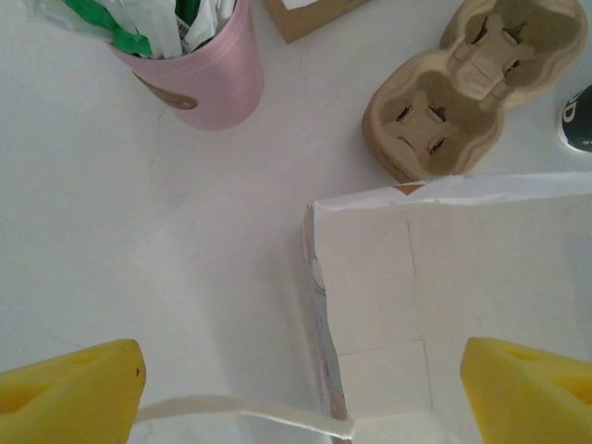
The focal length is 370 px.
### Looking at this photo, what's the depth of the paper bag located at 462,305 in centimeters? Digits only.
37.8

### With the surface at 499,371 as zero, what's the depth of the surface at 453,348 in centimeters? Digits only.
30.0

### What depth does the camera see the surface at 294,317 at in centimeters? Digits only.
37.6

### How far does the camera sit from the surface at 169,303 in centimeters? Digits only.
37.4

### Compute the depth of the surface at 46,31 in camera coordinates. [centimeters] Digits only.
38.0

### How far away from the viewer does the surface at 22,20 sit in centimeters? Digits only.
38.0

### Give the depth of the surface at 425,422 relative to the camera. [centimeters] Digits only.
37.2

